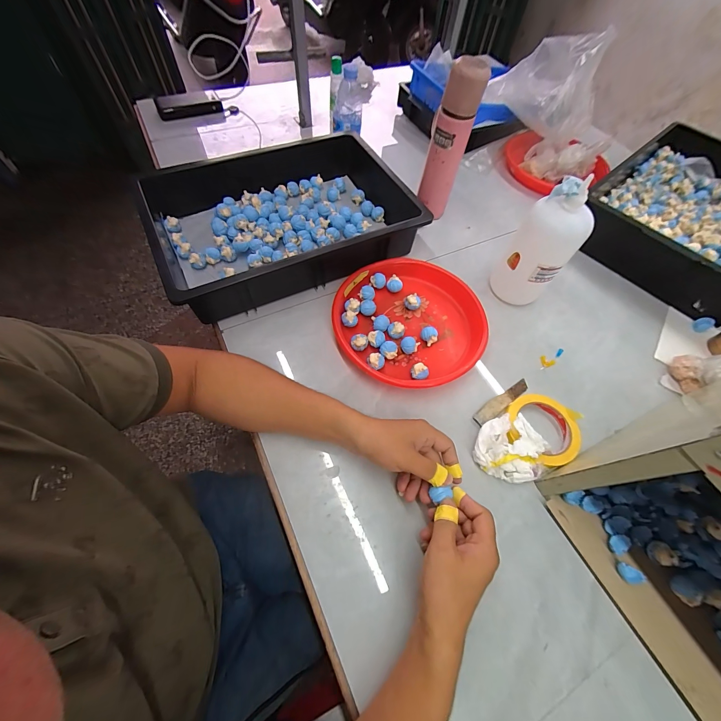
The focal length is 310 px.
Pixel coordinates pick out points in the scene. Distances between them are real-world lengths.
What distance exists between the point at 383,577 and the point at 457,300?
0.437m

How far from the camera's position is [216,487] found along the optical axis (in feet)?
1.682

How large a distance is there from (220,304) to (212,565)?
376mm

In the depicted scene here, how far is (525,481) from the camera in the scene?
0.425 m

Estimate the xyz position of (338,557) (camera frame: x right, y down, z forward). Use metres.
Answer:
(-0.027, 0.237, 0.378)

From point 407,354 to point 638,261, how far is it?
50.0cm

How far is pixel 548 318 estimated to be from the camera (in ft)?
1.886

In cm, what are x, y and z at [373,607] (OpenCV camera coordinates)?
(1.5, 28.1, 35.9)

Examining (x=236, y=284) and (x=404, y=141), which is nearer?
(x=236, y=284)

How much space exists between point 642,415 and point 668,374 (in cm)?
10.3

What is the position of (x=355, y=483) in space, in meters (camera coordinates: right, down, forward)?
(-0.006, 0.164, 0.418)

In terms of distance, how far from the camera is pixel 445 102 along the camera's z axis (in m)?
0.514

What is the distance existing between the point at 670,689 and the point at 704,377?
40.4 centimetres

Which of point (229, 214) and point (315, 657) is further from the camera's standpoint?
point (229, 214)

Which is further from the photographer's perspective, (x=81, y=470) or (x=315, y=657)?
(x=315, y=657)

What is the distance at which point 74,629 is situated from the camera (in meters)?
0.216

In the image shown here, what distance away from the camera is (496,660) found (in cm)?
33.8

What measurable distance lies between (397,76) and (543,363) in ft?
3.377

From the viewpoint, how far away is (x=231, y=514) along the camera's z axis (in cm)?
48.1

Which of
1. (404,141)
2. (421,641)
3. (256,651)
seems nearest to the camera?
(421,641)

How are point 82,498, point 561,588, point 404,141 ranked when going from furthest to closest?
1. point 404,141
2. point 561,588
3. point 82,498

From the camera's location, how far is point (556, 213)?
1.523 ft

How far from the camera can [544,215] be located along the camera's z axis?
0.472 metres
